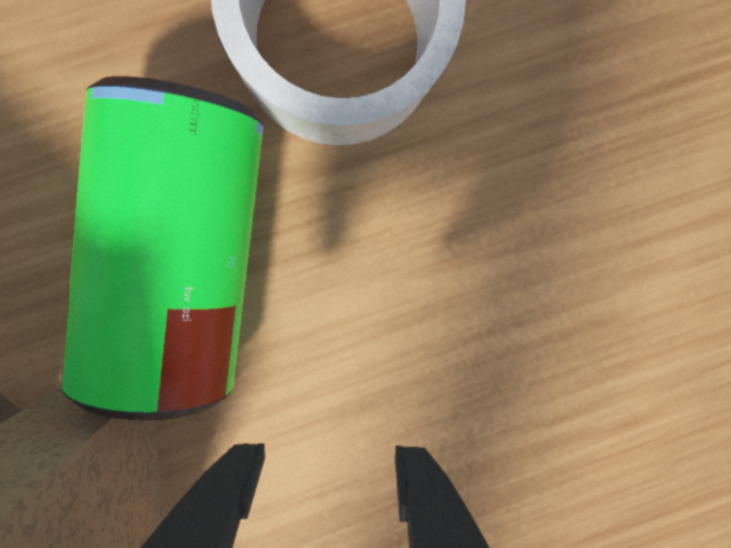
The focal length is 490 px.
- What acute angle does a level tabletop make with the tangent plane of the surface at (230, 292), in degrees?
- 67°.
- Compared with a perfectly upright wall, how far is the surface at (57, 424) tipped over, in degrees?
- 0°.
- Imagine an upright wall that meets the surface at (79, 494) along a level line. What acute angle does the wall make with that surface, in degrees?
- 0°.
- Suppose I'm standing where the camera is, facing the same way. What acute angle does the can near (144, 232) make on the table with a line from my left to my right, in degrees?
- 82°.
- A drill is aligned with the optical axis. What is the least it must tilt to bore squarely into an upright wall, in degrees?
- 83°.
